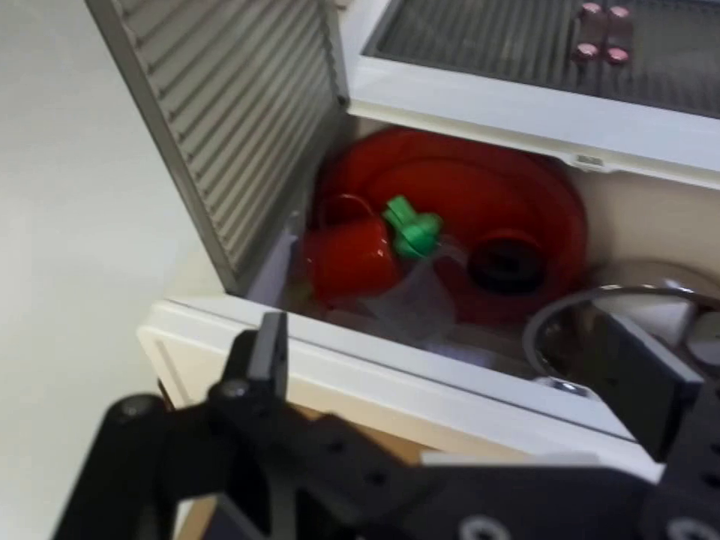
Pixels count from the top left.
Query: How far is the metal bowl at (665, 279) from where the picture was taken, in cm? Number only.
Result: 48.1
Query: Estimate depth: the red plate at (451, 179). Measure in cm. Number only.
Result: 50.0
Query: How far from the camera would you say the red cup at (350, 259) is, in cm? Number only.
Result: 53.1
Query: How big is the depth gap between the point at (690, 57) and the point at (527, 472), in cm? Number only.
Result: 39.1
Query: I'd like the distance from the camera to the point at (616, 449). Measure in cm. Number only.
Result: 27.4
